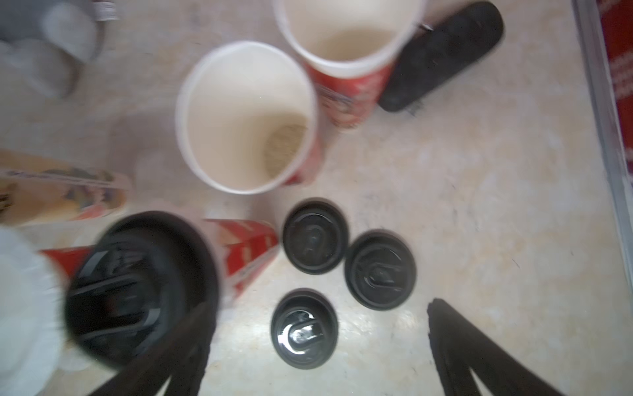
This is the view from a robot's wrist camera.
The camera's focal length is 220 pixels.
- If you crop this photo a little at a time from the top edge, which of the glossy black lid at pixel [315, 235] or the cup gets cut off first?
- the cup
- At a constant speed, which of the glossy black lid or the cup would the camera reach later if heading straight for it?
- the glossy black lid
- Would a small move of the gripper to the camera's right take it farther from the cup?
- yes
